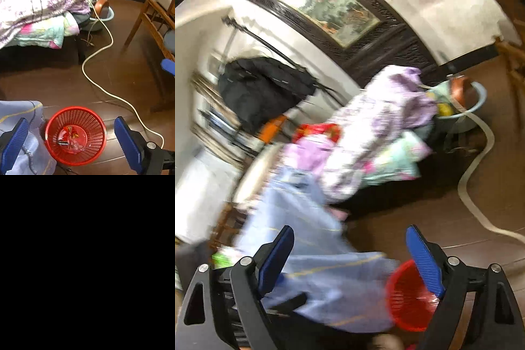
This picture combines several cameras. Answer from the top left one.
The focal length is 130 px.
Input: is the spot at (146, 145) further away than 1.2 in from cam
Output: Yes.
Input: The spot at (77, 155) is how far from the camera in inches?
Output: 18.6
Input: How far does the camera sit from the spot at (82, 18) in inches?
Output: 18.8
Input: I'm trying to figure out if the red basket @ (75, 135) or the spot at (37, 33) is closer to the camera. Which?
Output: spot at (37, 33)
Input: Given the spot at (168, 84) and the spot at (118, 22), return the one closer to the camera.
Output: spot at (168, 84)
Input: Find the distance between the spot at (148, 82) and the camera. In inches, please.
Output: 31.3
